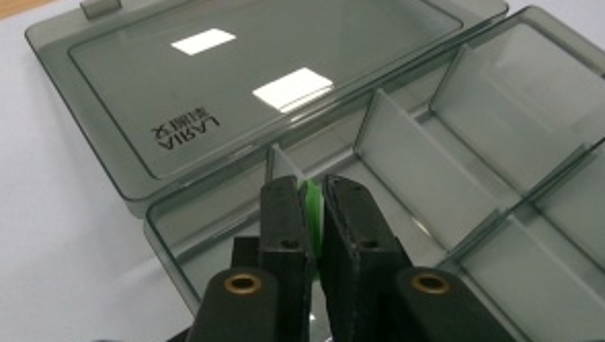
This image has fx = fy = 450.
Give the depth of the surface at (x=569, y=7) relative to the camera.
28.7 cm.
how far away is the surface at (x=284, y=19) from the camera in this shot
24.4 cm.
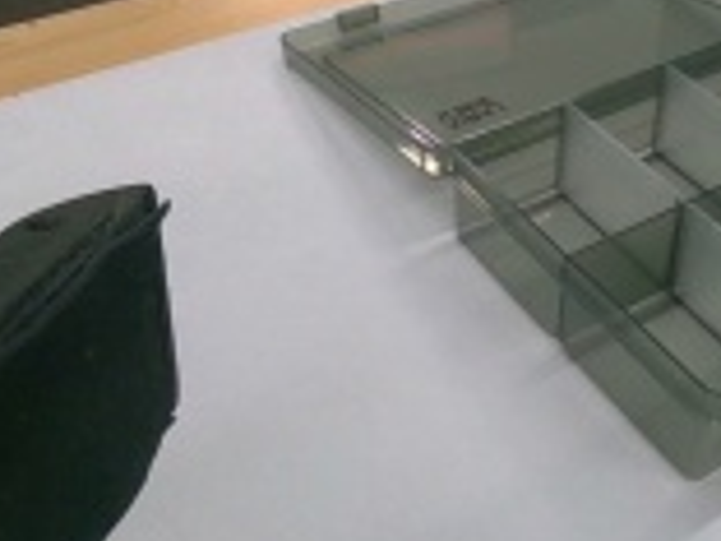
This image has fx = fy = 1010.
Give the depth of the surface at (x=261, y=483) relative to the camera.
29.2 cm.
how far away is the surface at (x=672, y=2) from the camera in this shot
45.9 cm.
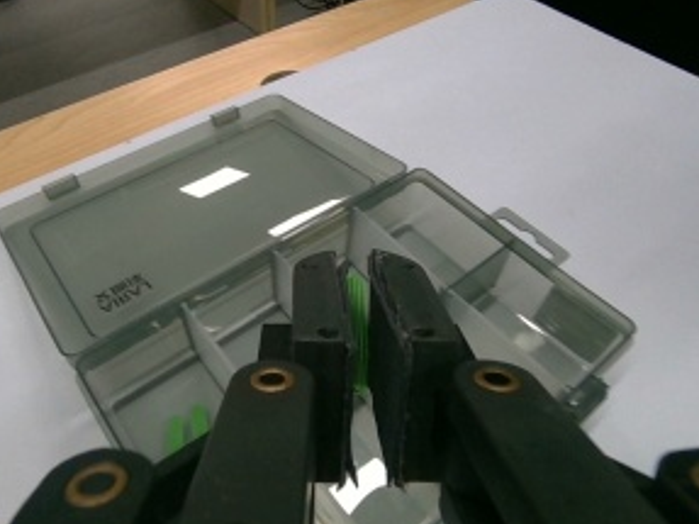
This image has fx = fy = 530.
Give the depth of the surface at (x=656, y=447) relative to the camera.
24.3 cm.
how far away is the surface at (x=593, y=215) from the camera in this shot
33.5 cm.
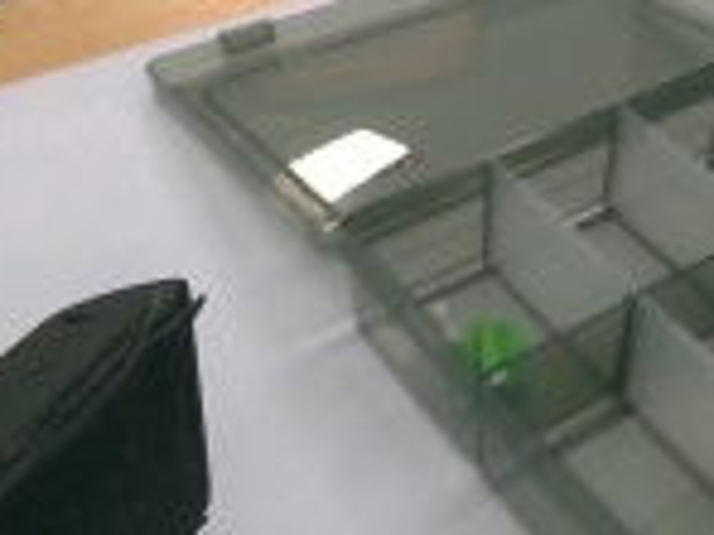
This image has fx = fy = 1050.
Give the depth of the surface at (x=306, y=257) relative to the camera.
32.8 cm.
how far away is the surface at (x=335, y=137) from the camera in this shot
35.2 cm.
